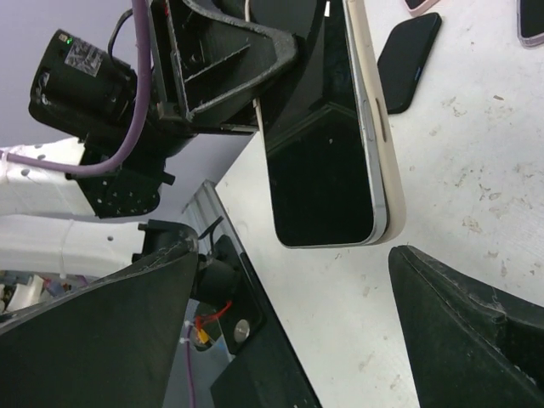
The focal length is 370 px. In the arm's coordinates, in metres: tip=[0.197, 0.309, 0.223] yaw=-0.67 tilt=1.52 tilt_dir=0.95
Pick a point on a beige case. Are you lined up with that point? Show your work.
Beige case: at (397, 223)
Spot straight below the gripper: (493, 350)
Offset right in the image: about 0.035 m, ignoring height (the point only appears left of the landing spot because of the viewpoint)
Offset up in the image: about 0.009 m
Image right, in the arm's axes = (cos(yaw), sin(yaw)) = (cos(-0.67), sin(-0.67)) = (0.784, -0.621)
Image up, in the arm's axes = (-sin(yaw), cos(yaw)) = (0.621, 0.784)
Move = offset right * image right + offset up * image up = 0.035 * (0.784, -0.621) + 0.009 * (0.621, 0.784) = (0.033, -0.015) m
Goal = tip + move = (0.197, 0.309) + (0.033, -0.015) = (0.230, 0.294) m
Length of the move = sqrt(0.033^2 + (-0.015)^2) = 0.036 m
Lined up (within 0.02 m)? 0.036 >= 0.02, so no
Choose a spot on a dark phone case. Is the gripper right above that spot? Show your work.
Dark phone case: at (410, 42)
Spot straight below the gripper: (493, 350)
Offset right in the image: about 0.016 m, ignoring height (the point only appears left of the landing spot because of the viewpoint)
Offset up in the image: about 0.387 m
Image right, in the arm's axes = (cos(yaw), sin(yaw)) = (cos(-0.67), sin(-0.67)) = (0.784, -0.621)
Image up, in the arm's axes = (-sin(yaw), cos(yaw)) = (0.621, 0.784)
Move = offset right * image right + offset up * image up = 0.016 * (0.784, -0.621) + 0.387 * (0.621, 0.784) = (0.253, 0.293) m
Goal = tip + move = (0.197, 0.309) + (0.253, 0.293) = (0.450, 0.602) m
Length of the move = sqrt(0.253^2 + 0.293^2) = 0.387 m
Lined up (within 0.02 m)? 0.387 >= 0.02, so no
